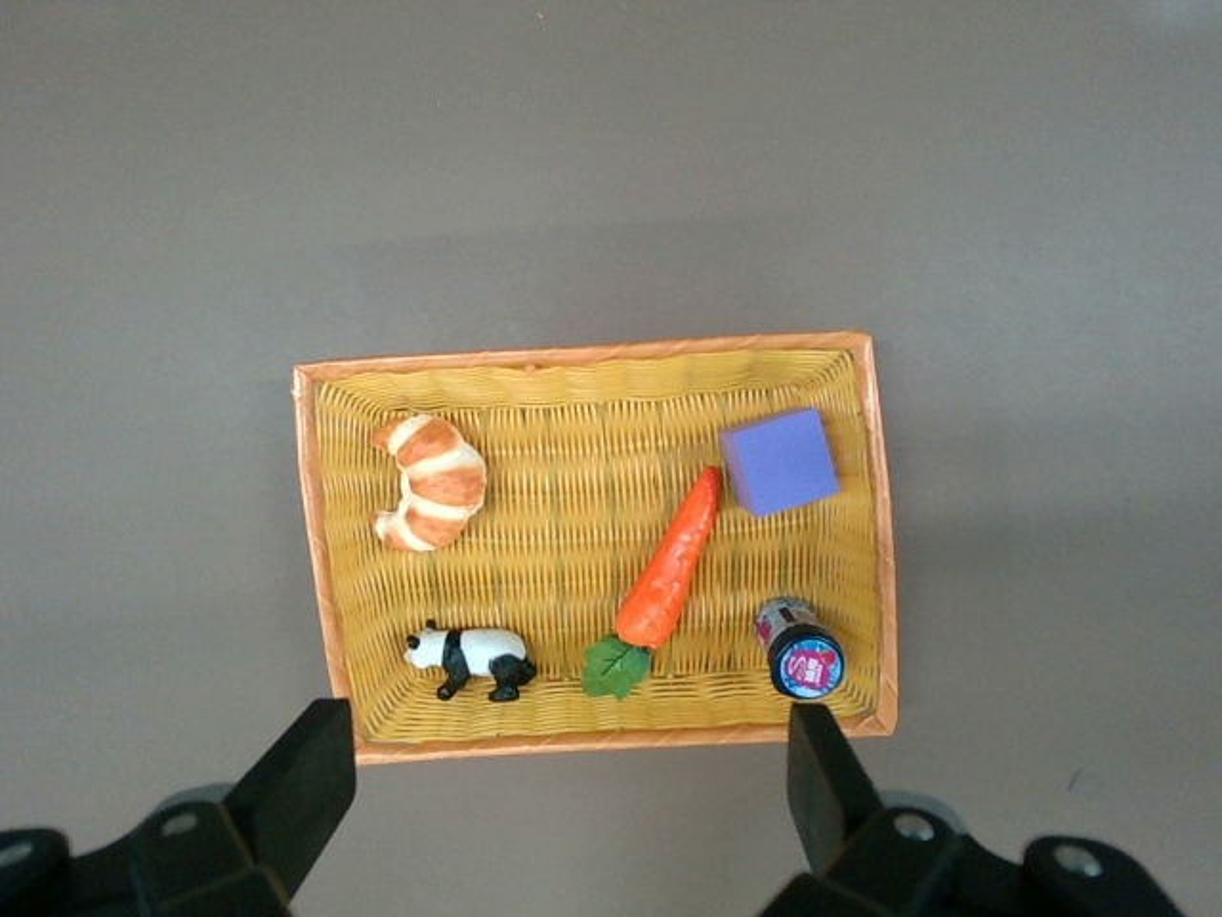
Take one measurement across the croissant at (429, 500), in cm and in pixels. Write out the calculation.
Actual span: about 9.5 cm
Opposite edges: (426, 415), (432, 548)
Span in the image = sqrt((432 - 426)^2 + (548 - 415)^2) = 133 px
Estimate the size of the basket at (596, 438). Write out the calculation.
Actual span: about 39.6 cm
Opposite edges: (314, 564), (889, 531)
Span in the image = sqrt((889 - 314)^2 + (564 - 531)^2) = 576 px
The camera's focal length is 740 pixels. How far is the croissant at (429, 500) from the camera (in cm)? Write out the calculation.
Distance from the camera = focal length * actual span / span in the image = 740 * 9.5 / 133 = 52.9 cm
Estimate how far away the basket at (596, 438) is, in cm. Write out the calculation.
Distance from the camera = focal length * actual span / span in the image = 740 * 39.6 / 576 = 50.9 cm
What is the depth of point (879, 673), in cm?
51.5
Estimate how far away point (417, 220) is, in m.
0.553
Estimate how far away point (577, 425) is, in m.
0.561
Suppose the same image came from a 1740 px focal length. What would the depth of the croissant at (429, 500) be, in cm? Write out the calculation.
Distance from the camera = focal length * actual span / span in the image = 1740 * 9.5 / 133 = 124.3 cm
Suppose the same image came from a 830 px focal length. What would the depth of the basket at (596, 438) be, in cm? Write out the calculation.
Distance from the camera = focal length * actual span / span in the image = 830 * 39.6 / 576 = 57.1 cm
